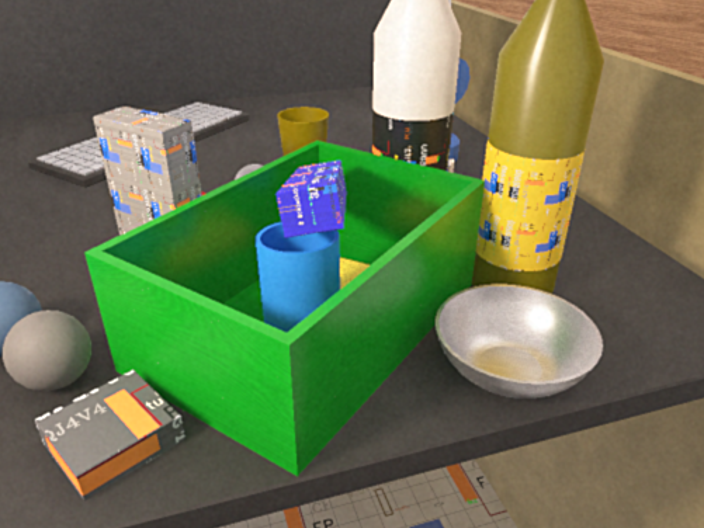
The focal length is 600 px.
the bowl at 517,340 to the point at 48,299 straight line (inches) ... 18.5
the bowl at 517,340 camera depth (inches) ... 21.8
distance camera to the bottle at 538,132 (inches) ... 20.5
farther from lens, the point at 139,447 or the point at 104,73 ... point at 104,73
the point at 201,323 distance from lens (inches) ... 16.1
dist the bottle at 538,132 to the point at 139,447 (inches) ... 16.0
